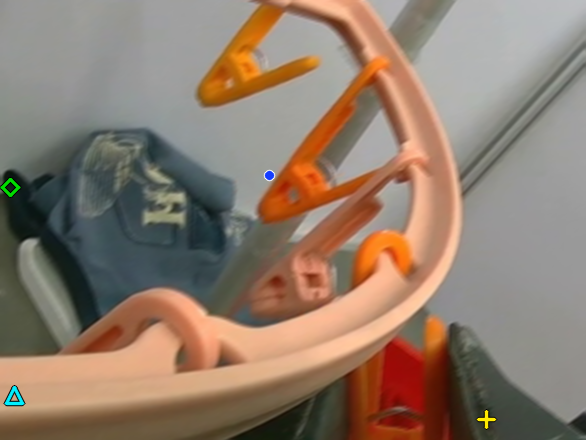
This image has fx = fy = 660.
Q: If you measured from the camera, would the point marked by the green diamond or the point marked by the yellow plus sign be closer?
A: The nearer to the camera, of the point marked by the green diamond and the point marked by the yellow plus sign, is the point marked by the yellow plus sign.
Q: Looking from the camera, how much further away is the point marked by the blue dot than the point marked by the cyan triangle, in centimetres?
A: The depth of the point marked by the blue dot minus the depth of the point marked by the cyan triangle comes out to 76.7 cm.
